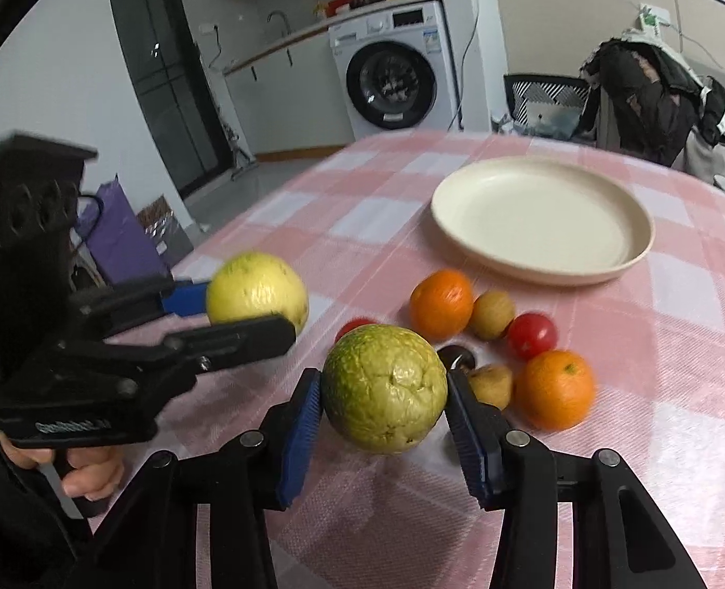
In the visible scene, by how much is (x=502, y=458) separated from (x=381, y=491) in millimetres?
86

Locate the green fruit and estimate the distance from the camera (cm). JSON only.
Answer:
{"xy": [384, 387], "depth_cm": 9.0}

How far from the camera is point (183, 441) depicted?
0.572 feet

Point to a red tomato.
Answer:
[346,330]

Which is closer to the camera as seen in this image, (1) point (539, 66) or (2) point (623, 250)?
(2) point (623, 250)

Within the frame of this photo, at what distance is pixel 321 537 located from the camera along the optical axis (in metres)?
0.116

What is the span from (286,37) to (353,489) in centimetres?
222.5

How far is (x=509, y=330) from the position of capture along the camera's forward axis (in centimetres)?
15.5

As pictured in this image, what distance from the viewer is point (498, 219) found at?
0.257m

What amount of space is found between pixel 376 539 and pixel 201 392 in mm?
158

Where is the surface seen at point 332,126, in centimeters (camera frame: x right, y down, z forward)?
(-20.7, -106.7, 183.3)

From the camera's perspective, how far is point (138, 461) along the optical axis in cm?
16.5

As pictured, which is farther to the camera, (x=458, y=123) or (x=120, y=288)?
(x=458, y=123)

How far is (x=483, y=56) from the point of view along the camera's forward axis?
1029mm

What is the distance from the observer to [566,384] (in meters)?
0.111

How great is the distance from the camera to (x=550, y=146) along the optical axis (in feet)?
1.243

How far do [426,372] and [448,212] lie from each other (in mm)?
203

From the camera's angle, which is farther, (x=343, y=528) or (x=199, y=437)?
(x=199, y=437)

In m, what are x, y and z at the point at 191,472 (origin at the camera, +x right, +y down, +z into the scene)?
(-0.045, 0.045, 0.064)
